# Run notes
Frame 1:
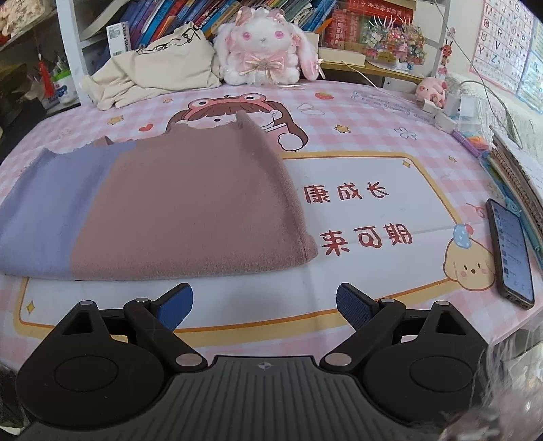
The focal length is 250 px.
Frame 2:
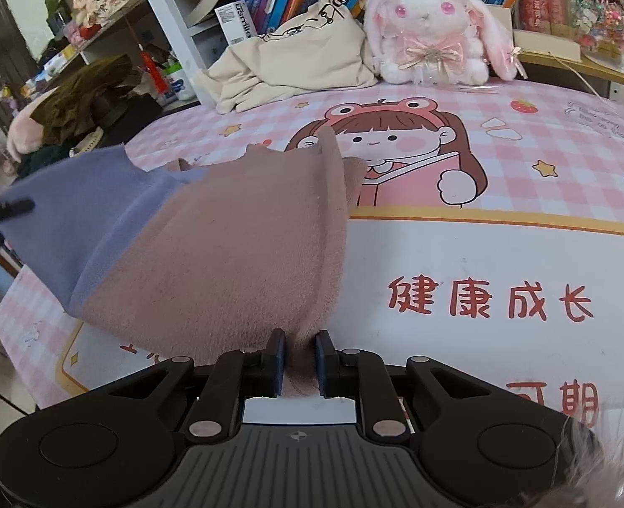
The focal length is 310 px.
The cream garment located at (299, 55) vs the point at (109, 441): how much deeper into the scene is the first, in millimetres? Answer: 392 mm
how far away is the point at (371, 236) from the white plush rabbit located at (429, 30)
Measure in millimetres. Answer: 307 mm
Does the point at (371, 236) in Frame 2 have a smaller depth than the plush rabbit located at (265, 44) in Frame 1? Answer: yes
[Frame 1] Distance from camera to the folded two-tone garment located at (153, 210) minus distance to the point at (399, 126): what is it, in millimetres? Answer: -154 mm
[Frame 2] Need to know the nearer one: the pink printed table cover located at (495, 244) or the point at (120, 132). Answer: the pink printed table cover located at (495, 244)
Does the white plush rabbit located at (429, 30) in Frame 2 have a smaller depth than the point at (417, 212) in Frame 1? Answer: no
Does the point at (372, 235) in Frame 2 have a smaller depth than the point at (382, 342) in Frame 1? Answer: no
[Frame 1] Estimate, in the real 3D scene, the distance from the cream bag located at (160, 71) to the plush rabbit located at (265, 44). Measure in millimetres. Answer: 232 mm
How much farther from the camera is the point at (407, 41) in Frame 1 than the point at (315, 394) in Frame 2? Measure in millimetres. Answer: 301 mm
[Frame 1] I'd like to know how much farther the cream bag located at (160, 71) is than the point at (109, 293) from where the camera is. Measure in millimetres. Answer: 258 mm
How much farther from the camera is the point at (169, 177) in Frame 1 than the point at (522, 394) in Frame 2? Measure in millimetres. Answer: 137 mm
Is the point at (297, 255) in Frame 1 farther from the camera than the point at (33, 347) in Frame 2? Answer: no
